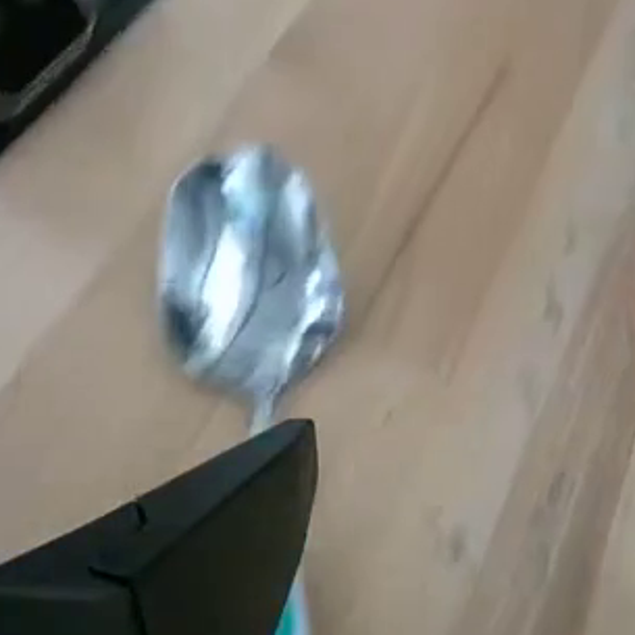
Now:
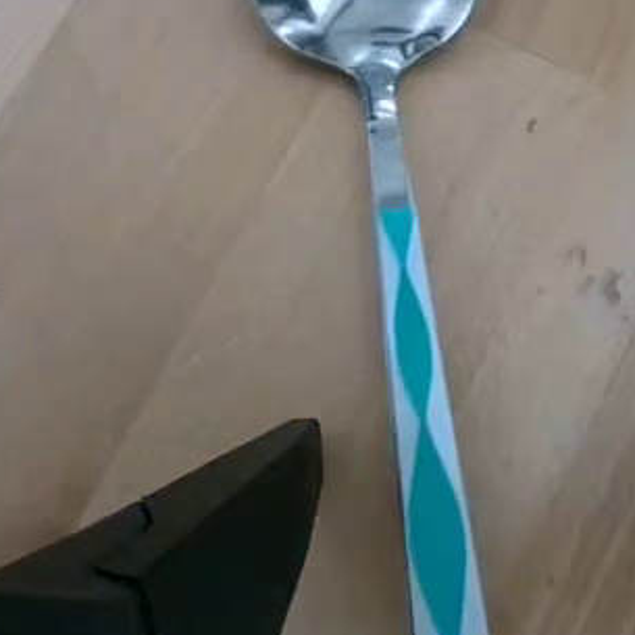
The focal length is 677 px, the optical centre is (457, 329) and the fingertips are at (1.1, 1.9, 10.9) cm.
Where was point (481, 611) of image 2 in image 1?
out of view
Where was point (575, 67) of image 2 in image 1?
[423, 367]
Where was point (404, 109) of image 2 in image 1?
[285, 410]
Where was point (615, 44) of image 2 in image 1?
[454, 347]
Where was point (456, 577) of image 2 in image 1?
out of view
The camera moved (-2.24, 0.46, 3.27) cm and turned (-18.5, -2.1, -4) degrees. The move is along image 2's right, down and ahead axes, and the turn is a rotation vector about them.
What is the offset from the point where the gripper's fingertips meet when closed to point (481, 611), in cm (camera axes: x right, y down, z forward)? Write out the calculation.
Same point in image 1: out of view, so can't triangulate
Estimated depth ≈ 9.7 cm
Right of the camera = (x - centre x) * depth / focal length = (481 - 457) * 9.7 / 677 = 0.3 cm
Down from the camera = (y - centre y) * depth / focal length = (611 - 329) * 9.7 / 677 = 4.0 cm
From the fingertips = (right, down, depth) - fingertips = (0.3, 4.0, 9.7) - (1.1, 1.9, 10.9) = (-0.8, 2.1, -1.2) cm
Between the fingers? maybe
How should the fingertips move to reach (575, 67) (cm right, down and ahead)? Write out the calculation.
Same point in image 1: (423, 367)
Lens distortion: small
Corrected for the turn = (423, 367) rotated by (18.5, 2.1, 4) degrees = (452, 142)
Disparity in x = 452 - 575 = -123 px
Pixels from centre = 452 - 457 = -5 px
Depth = (focal length * move right - pixels from centre * move ahead) / disparity = (677 * (-2.24) - (-5) * 3.27) / (-123) = (-1516.48 - (-16.35)) / (-123) = -1500.13 / (-123) = 12.2 cm
Right of the camera = (x - centre x) * depth / focal length = (575 - 457) * 12.2 / 677 = 2.1 cm
Down from the camera = (y - centre y) * depth / focal length = (67 - 329) * 12.2 / 677 = -4.7 cm
From the fingertips = (right, down, depth) - fingertips = (2.1, -4.7, 12.2) - (1.1, 1.9, 10.9) = (1.0, -6.6, 1.3) cm
Between the fingers? no
